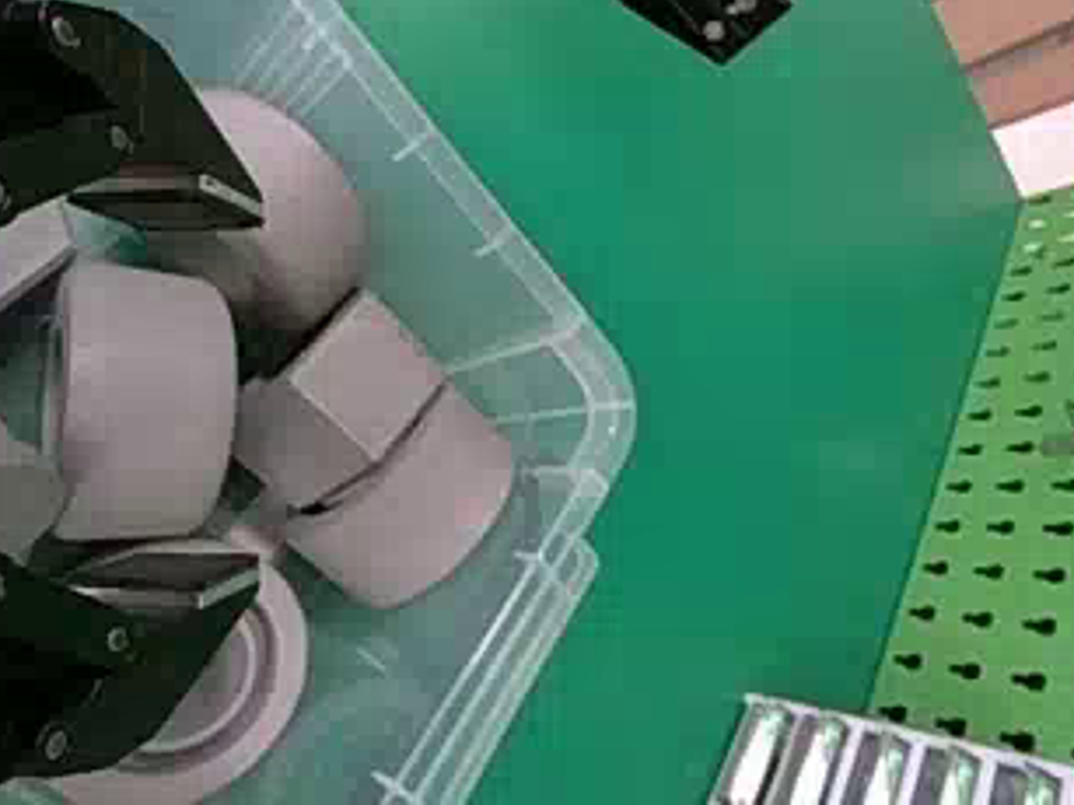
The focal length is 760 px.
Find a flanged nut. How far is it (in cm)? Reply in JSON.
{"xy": [411, 491], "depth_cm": 30.8}
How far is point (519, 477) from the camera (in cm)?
34.1
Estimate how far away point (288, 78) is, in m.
0.279
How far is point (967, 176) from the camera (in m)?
0.931
